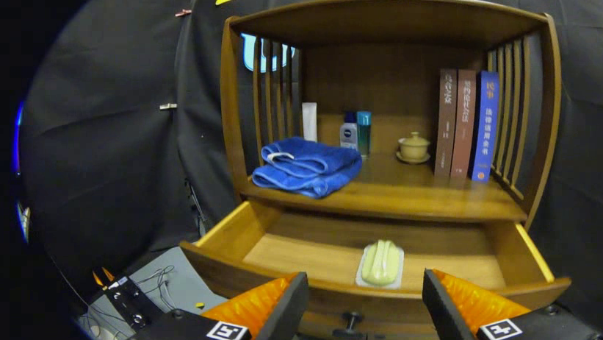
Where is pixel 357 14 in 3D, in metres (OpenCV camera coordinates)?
(0.074, -0.318, 0.337)

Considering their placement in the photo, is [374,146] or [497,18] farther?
[374,146]

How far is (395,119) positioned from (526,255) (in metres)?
0.51

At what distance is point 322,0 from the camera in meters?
0.29

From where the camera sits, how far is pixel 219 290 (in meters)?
0.34

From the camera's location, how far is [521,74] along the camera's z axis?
0.30m

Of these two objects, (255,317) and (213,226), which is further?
(213,226)

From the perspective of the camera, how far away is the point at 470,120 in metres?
0.39

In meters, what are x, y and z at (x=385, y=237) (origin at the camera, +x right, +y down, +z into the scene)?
(0.163, 0.157, 0.447)

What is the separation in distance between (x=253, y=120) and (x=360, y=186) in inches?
33.46

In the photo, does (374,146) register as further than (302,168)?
Yes

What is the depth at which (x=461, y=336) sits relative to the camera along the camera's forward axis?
0.174ft

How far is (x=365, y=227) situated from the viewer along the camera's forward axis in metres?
0.49

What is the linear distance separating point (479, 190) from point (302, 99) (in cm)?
55.9

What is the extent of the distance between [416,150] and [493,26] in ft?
1.25

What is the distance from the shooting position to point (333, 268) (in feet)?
1.27

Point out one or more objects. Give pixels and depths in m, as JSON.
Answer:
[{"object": "open brown wooden cabinet", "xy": [391, 20], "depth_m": 0.350}, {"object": "pulled-out wooden drawer", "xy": [332, 254], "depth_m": 0.426}, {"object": "folded blue towel", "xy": [307, 166], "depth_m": 0.460}, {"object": "wooden tabletop", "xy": [405, 196], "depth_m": 0.396}]

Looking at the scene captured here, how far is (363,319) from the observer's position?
22.0cm
